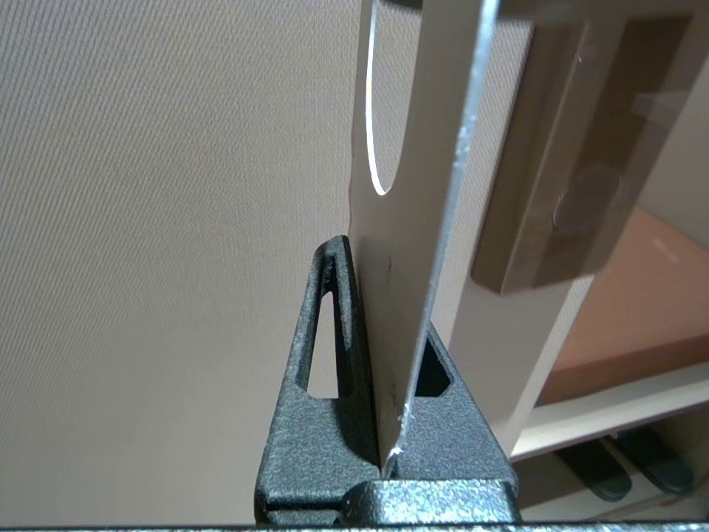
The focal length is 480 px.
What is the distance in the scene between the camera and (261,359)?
239mm

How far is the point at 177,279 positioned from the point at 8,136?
7.8cm

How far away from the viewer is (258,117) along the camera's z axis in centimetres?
16.8

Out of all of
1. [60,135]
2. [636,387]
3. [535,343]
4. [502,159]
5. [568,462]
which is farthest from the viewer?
[568,462]

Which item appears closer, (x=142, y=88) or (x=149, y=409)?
(x=142, y=88)

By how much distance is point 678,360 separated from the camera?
0.757 metres

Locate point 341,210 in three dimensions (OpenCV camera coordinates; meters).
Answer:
(-0.006, -0.024, 0.205)

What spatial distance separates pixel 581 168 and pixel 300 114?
0.410 feet

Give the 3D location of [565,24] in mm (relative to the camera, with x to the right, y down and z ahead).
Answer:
(75, -87, 180)

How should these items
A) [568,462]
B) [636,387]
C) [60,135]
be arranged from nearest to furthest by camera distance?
1. [60,135]
2. [636,387]
3. [568,462]

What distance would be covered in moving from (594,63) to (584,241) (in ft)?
0.304

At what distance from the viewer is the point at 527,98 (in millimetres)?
201

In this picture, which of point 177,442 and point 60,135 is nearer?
point 60,135

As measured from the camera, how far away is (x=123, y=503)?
26.1cm

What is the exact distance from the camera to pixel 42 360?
0.616 feet

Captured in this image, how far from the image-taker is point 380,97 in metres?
0.178

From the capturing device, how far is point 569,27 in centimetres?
18.0

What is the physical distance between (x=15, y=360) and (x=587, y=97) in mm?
250

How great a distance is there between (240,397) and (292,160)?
133 mm

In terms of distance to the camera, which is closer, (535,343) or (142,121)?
(142,121)

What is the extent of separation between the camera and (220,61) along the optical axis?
153mm

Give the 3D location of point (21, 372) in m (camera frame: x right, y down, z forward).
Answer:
(-0.139, 0.044, 0.187)

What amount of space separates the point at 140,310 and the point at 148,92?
90mm
